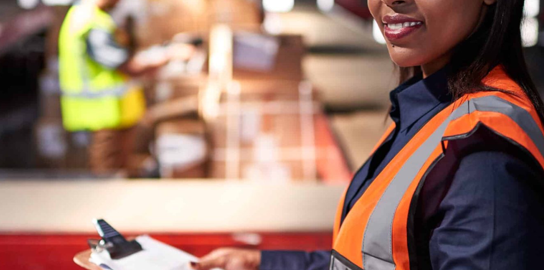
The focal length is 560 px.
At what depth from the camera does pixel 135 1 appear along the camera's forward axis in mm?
4747

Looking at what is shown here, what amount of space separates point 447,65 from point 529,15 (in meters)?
0.17

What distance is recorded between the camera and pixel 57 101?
16.3 feet

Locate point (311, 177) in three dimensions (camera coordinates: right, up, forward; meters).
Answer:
(0.25, -0.27, 3.59)

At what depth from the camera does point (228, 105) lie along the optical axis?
3615mm

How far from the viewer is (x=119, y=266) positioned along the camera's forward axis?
3.46 feet

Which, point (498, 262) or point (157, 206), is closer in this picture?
point (498, 262)

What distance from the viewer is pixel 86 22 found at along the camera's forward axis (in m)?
3.75

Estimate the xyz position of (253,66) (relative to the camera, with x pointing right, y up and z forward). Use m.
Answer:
(-0.13, 0.47, 3.84)

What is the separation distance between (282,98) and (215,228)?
6.78ft

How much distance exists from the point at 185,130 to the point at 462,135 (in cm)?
305

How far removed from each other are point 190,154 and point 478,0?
9.74ft

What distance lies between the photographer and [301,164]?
141 inches

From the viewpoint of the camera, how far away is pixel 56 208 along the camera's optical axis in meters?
1.84

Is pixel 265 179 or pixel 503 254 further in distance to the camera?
pixel 265 179

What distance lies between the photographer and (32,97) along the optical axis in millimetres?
8061

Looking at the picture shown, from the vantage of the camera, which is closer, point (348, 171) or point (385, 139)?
point (385, 139)

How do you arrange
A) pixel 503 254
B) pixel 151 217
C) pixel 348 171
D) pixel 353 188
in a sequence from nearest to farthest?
pixel 503 254 < pixel 353 188 < pixel 151 217 < pixel 348 171

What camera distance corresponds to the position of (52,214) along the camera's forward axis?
1.77m

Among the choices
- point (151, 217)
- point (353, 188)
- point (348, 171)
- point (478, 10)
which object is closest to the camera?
point (478, 10)

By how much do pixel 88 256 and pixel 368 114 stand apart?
367 cm

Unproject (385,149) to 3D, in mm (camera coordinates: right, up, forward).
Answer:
(183, -23, 908)

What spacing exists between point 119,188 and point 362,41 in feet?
19.4
